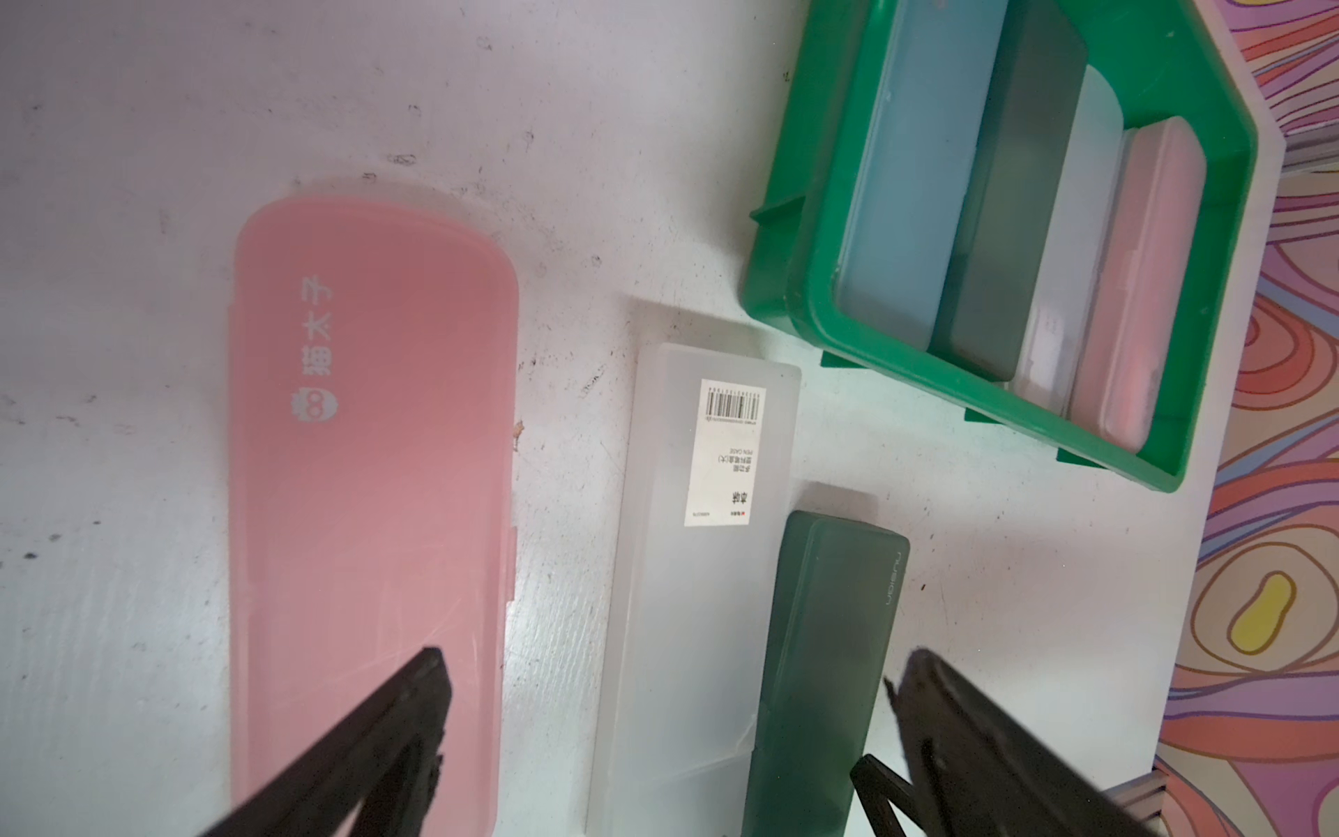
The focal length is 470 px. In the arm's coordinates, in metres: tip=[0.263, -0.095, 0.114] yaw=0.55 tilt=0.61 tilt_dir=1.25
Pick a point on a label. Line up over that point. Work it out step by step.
Label: pixel (727, 434)
Spot straight below the gripper: (549, 525)
Gap right in the image ≈ 0.066 m
Gap up in the image ≈ 0.033 m
Image right, in the arm's axes = (cos(yaw), sin(yaw)) = (cos(0.55), sin(0.55)) = (0.853, 0.523)
Image up, in the arm's axes = (-sin(yaw), cos(yaw)) = (-0.523, 0.853)
Move = gap right * image right + gap up * image up = 0.066 * (0.853, 0.523) + 0.033 * (-0.523, 0.853) = (0.039, 0.063) m
Target = tip + move = (0.263, -0.095) + (0.039, 0.063) = (0.302, -0.032) m
Distance to move = sqrt(0.039^2 + 0.063^2) = 0.074 m
Lined up before moving (within 0.02 m)? 0.074 >= 0.02, so no
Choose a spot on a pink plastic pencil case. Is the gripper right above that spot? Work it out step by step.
Pink plastic pencil case: pixel (374, 303)
Spot straight below the gripper: (549, 525)
Gap right in the image ≈ -0.054 m
Gap up in the image ≈ 0.076 m
Image right, in the arm's axes = (cos(yaw), sin(yaw)) = (cos(0.55), sin(0.55)) = (0.853, 0.523)
Image up, in the arm's axes = (-sin(yaw), cos(yaw)) = (-0.523, 0.853)
Move = gap right * image right + gap up * image up = -0.054 * (0.853, 0.523) + 0.076 * (-0.523, 0.853) = (-0.086, 0.037) m
Target = tip + move = (0.263, -0.095) + (-0.086, 0.037) = (0.177, -0.058) m
Distance to move = sqrt((-0.086)^2 + 0.037^2) = 0.094 m
Lined up (within 0.02 m)? 0.094 >= 0.02, so no
